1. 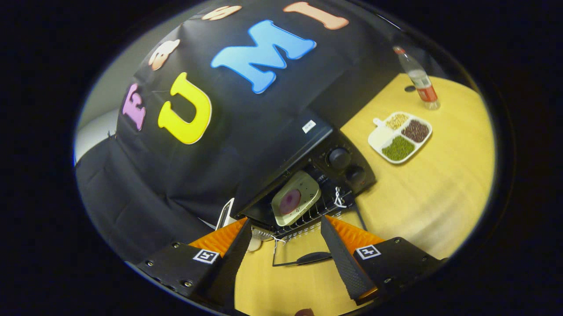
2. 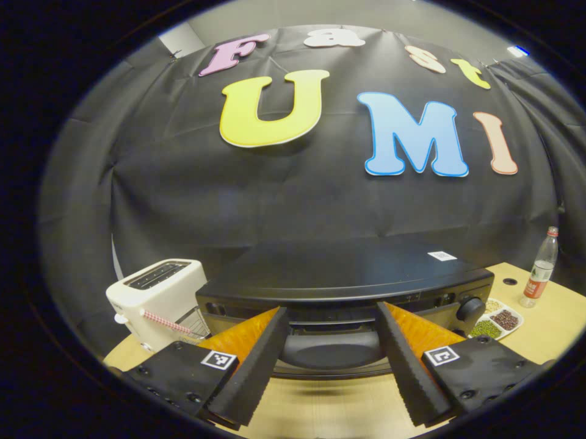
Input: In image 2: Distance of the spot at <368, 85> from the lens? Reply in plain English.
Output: Its depth is about 459 mm.
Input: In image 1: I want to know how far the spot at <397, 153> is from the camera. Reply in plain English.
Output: Roughly 241 mm from the viewpoint.
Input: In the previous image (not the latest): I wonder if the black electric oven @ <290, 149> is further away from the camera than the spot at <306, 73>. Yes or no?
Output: No.
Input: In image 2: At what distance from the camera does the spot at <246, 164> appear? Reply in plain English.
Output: Roughly 540 mm.
